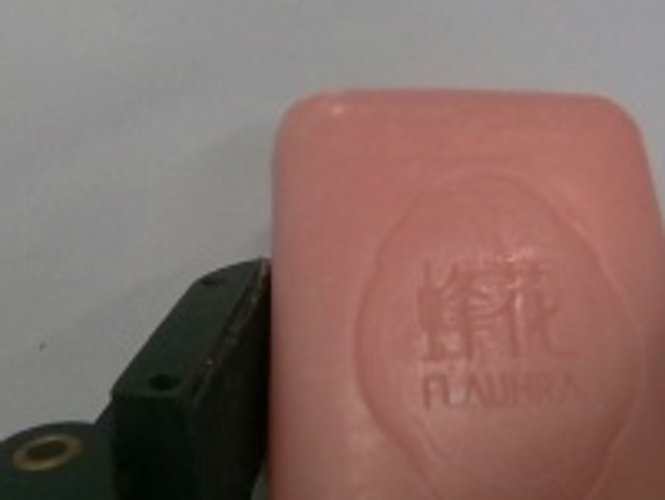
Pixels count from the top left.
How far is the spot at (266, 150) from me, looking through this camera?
~12.6 centimeters
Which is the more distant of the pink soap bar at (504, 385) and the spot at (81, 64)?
The spot at (81, 64)
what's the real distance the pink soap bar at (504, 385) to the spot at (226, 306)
~3.2 centimeters
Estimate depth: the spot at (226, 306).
~8.2 centimeters
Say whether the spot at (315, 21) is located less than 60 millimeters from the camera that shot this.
No
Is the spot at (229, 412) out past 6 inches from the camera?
No
